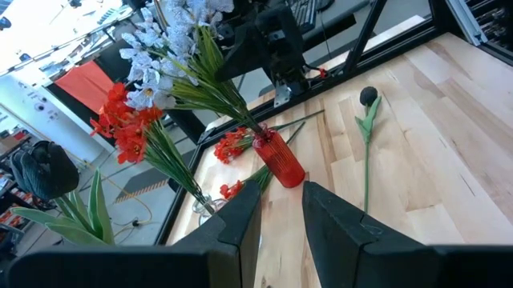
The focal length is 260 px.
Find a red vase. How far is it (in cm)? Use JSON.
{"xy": [280, 163], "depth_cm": 46.5}
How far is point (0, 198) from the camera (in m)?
2.574
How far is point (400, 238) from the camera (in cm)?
6.1
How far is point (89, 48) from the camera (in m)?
5.019
